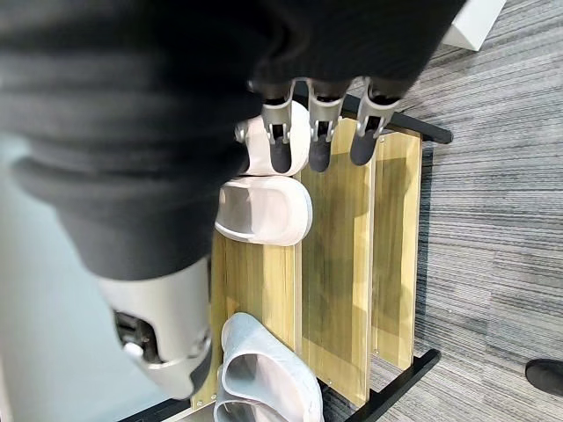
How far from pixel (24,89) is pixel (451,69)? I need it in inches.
30.8 in

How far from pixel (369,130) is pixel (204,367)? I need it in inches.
5.4 in

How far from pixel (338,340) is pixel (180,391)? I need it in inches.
20.5 in

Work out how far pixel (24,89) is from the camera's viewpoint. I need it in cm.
3.9 cm

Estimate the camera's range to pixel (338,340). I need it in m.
0.546 m

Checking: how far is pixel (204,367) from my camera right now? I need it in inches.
3.4 in

